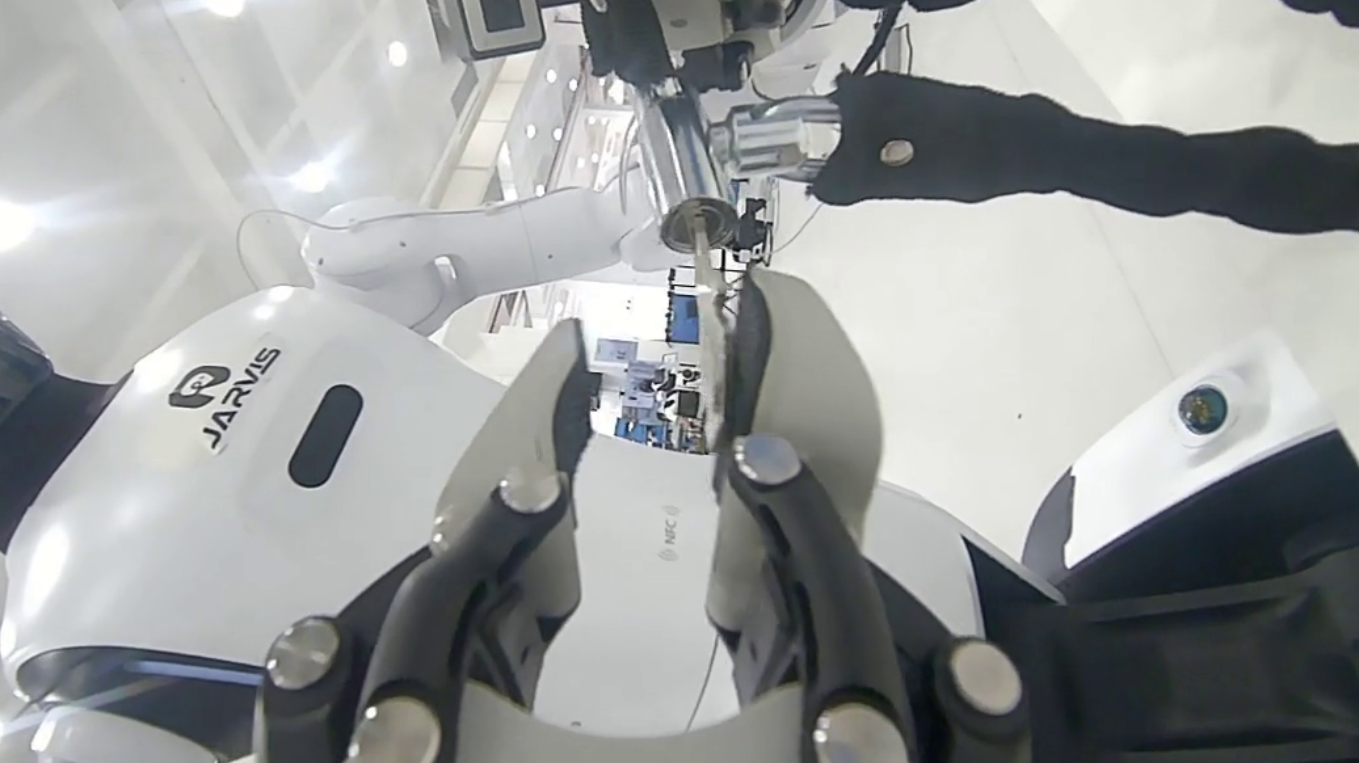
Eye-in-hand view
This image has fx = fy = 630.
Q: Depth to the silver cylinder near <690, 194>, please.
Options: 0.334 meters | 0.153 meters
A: 0.153 meters
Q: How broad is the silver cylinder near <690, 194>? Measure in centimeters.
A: 1.7 centimeters
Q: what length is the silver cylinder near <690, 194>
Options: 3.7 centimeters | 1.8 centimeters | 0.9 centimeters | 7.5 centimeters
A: 3.7 centimeters
